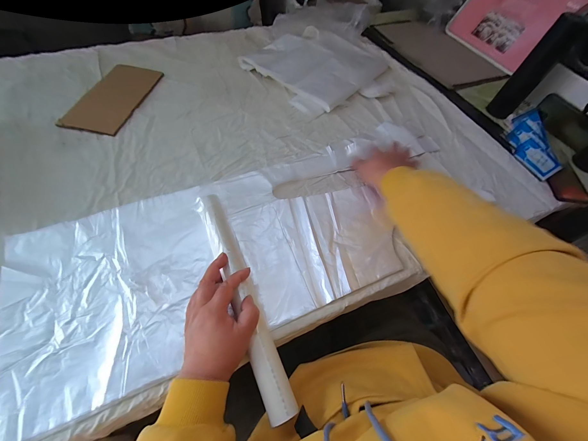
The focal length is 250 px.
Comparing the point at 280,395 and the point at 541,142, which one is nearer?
the point at 280,395

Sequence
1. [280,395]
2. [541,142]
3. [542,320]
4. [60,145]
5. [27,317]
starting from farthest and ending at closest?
1. [541,142]
2. [60,145]
3. [27,317]
4. [280,395]
5. [542,320]

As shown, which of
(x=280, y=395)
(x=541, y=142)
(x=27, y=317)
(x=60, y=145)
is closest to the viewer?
(x=280, y=395)

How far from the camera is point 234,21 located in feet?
3.41

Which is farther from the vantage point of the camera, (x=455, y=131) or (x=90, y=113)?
(x=455, y=131)

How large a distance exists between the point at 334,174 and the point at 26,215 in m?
0.58

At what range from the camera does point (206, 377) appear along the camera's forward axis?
300mm

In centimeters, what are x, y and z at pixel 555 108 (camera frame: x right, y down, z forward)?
(65.1, -28.0, 62.8)

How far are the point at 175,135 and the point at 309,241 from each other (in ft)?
1.32

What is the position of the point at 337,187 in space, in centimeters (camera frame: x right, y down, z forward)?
(9.1, -7.0, 53.1)

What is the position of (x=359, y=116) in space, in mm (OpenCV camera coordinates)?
(169, -270, 653)

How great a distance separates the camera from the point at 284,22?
2.533 ft

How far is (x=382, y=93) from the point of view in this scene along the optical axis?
2.225 ft

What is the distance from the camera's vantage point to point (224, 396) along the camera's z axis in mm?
308

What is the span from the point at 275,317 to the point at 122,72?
0.72 metres

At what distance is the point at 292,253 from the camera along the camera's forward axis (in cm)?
44.6

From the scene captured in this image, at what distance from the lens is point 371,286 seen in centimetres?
42.4

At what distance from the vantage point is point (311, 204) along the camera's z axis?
49.7 centimetres

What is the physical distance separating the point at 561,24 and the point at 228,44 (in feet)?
2.61

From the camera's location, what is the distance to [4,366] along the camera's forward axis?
33.3 centimetres

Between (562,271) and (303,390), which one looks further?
(303,390)

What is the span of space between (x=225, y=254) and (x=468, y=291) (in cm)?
31.7

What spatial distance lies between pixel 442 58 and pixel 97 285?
106.9 centimetres
